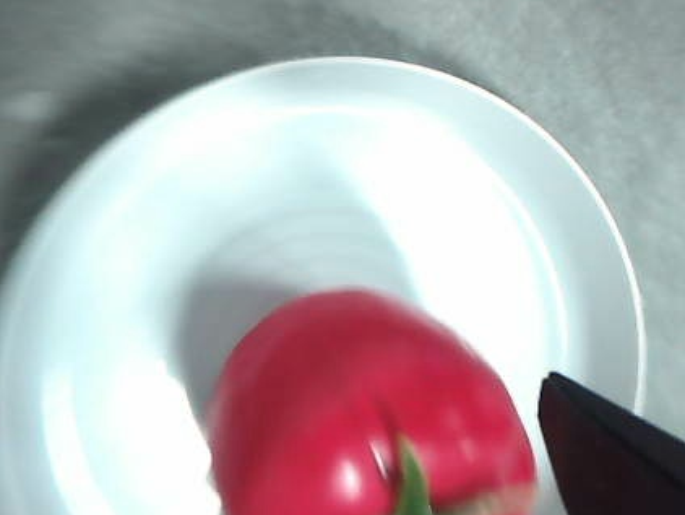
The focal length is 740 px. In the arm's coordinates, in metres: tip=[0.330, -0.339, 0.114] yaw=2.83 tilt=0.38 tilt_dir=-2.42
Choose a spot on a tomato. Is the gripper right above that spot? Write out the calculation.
Tomato: at (372, 447)
Where the gripper would land: (213, 316)
Error right in the picture: about 0.023 m
Error up in the picture: about -0.016 m
Picture right, in the arm's axes = (cos(yaw), sin(yaw)) = (cos(2.83), sin(2.83)) = (-0.952, 0.307)
Picture up, in the arm's axes = (-sin(yaw), cos(yaw)) = (-0.307, -0.952)
Move = error right * picture right + error up * picture up = 0.023 * (-0.952, 0.307) + (-0.016) * (-0.307, -0.952) = (-0.017, 0.022) m
Target = tip + move = (0.330, -0.339) + (-0.017, 0.022) = (0.313, -0.317) m
Distance to move = sqrt((-0.017)^2 + 0.022^2) = 0.028 m
Lined up (within 0.02 m)? 0.028 >= 0.02, so no
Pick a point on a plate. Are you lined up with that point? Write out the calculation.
Plate: at (146, 155)
Where the gripper would land: (213, 316)
Error right in the picture: about -0.019 m
Error up in the picture: about 0.044 m
Picture right, in the arm's axes = (cos(yaw), sin(yaw)) = (cos(2.83), sin(2.83)) = (-0.952, 0.307)
Picture up, in the arm's axes = (-sin(yaw), cos(yaw)) = (-0.307, -0.952)
Move = error right * picture right + error up * picture up = -0.019 * (-0.952, 0.307) + 0.044 * (-0.307, -0.952) = (0.005, -0.048) m
Target = tip + move = (0.330, -0.339) + (0.005, -0.048) = (0.335, -0.387) m
Distance to move = sqrt(0.005^2 + (-0.048)^2) = 0.048 m
Lined up (within 0.02 m)? 0.048 >= 0.02, so no
